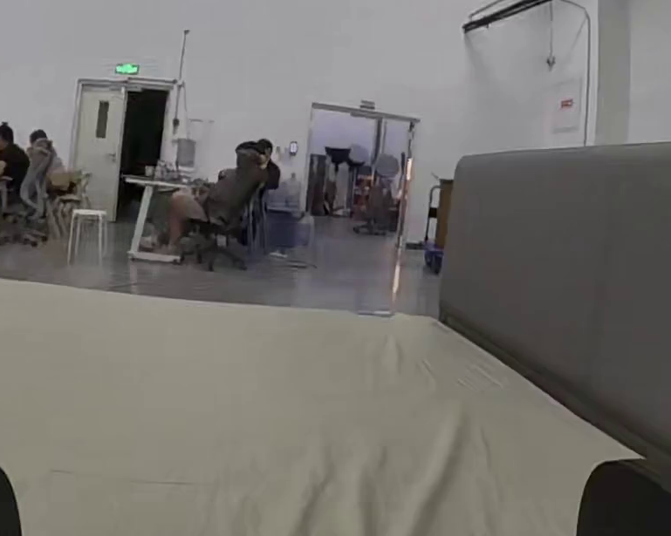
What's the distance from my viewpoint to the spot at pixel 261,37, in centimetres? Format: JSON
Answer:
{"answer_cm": 673.5}
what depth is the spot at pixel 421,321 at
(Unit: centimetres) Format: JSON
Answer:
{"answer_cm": 148.3}
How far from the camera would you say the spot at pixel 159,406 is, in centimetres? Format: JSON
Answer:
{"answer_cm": 73.1}
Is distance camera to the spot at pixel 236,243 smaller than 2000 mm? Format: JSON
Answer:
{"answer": false}
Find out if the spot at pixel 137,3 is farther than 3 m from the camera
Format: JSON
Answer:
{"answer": true}
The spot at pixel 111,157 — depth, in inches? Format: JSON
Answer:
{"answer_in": 259.5}
